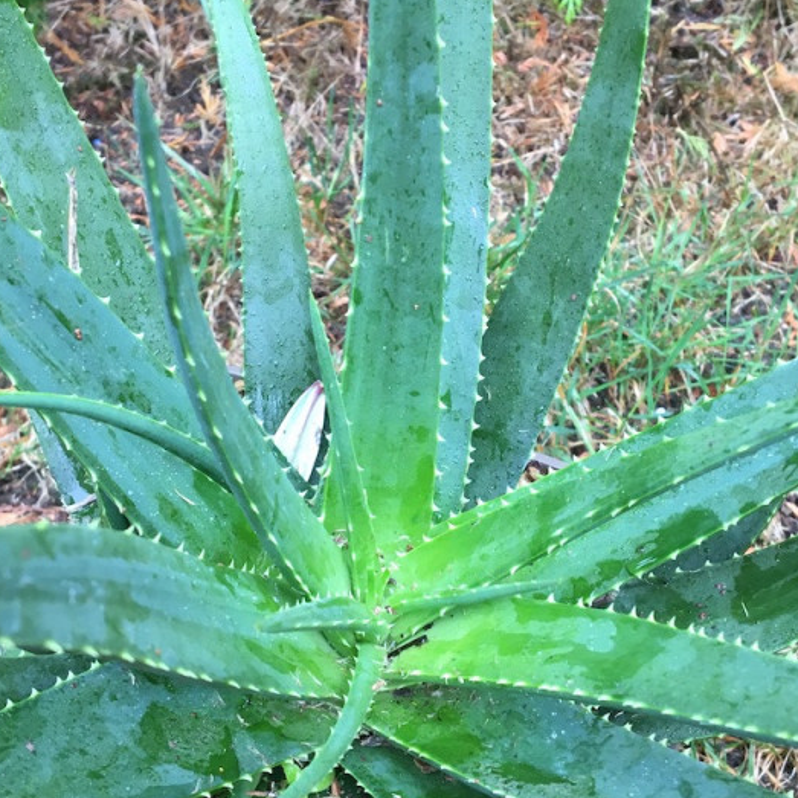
Input: depth check: the point at (418, 141) beyond the white plastic plant tag?
[1] No [2] Yes
Output: [1]
Input: what's the real distance the white plastic plant tag at (302, 431) to the green succulent leaf at (257, 191)
[1] 90 millimetres [2] 139 millimetres [3] 216 millimetres [4] 335 millimetres
Output: [2]
Input: Give me the depth of the green succulent leaf at (257, 191).
[1] 933 millimetres [2] 500 millimetres [3] 144 millimetres [4] 268 millimetres
Output: [1]
Input: Is the point at (77, 553) nearer the camera than the point at (536, 632) is?
[1] No [2] Yes
Output: [2]
Input: So how far is the point at (77, 777) from the point at (77, 553)?
[1] 35 millimetres [2] 166 millimetres [3] 98 millimetres [4] 59 millimetres
Output: [2]
Input: How far off is the point at (77, 777) from whoever took this picture?
[1] 772 millimetres [2] 359 millimetres
Output: [1]
Input: How distant is the point at (536, 632) from the point at (418, 141)?
[1] 371 millimetres [2] 246 millimetres
Output: [2]
